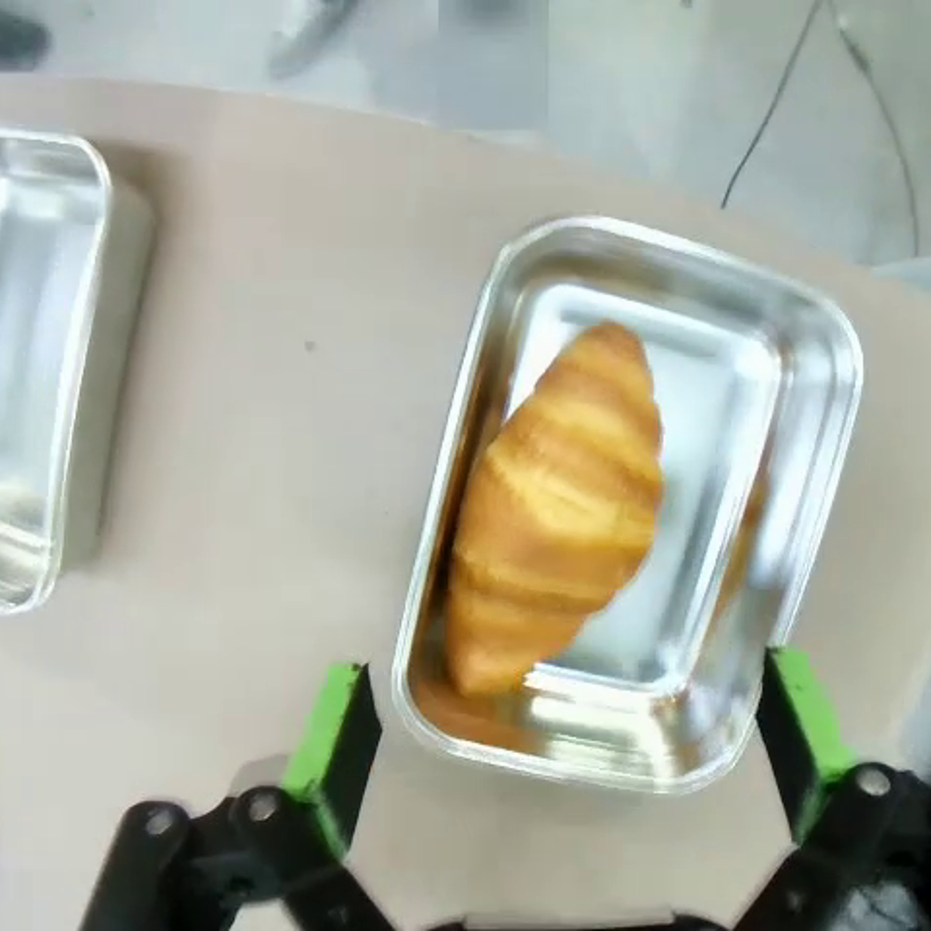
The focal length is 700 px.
> Check whether the width of the croissant is under 100 mm.
Options: No | Yes
Yes
> how long is the croissant
Options: 710 mm | 125 mm | 223 mm | 398 mm
125 mm
